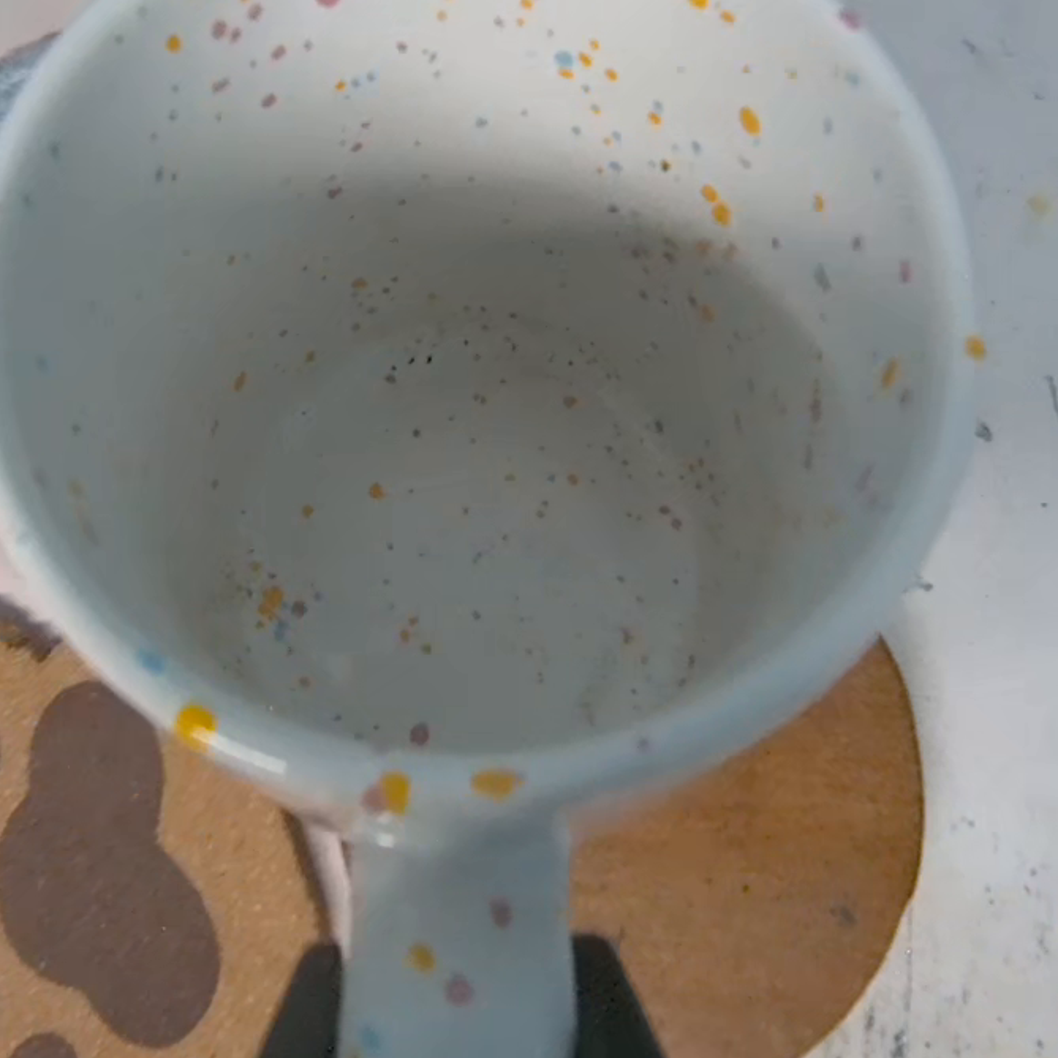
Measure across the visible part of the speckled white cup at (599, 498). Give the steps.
Actual size: about 6.9 cm
Endpoints: (144, 713), (968, 325)
Apparent size = sqrt((968 - 144)^2 + (713 - 325)^2) = 911 px
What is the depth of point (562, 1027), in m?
0.08
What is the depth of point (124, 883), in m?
0.22
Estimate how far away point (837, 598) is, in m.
0.08
